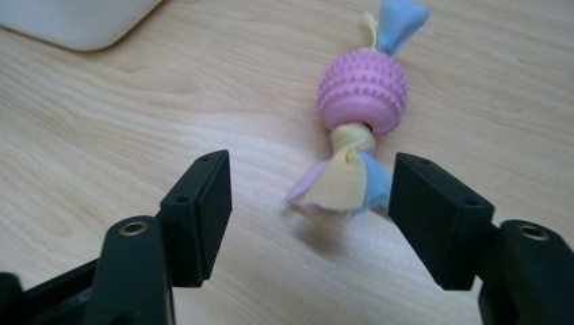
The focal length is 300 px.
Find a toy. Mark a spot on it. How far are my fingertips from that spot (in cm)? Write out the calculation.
Where the fingertips would meet: pixel (309, 179), depth ≈ 11.2 cm
Toy: pixel (363, 90), depth ≈ 16.5 cm
Forward = object depth − fingertip depth = 16.5 − 11.2 = 5.3 cm
Right of the fingertips ≈ 3.4 cm
Down from the fingertips ≈ -4.7 cm
Distance = √(forward² + right² + down²) = √(5.3² + 3.4² + (-4.7)²) = 7.9 cm
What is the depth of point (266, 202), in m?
0.185
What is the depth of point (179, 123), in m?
0.213
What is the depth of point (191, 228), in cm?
7.1
